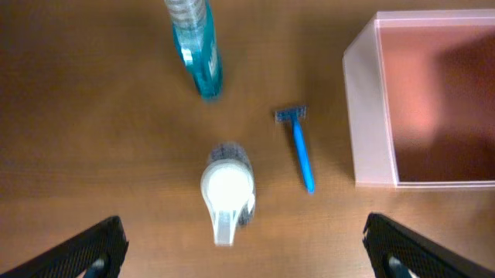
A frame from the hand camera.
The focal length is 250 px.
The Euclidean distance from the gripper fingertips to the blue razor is 272 millimetres.
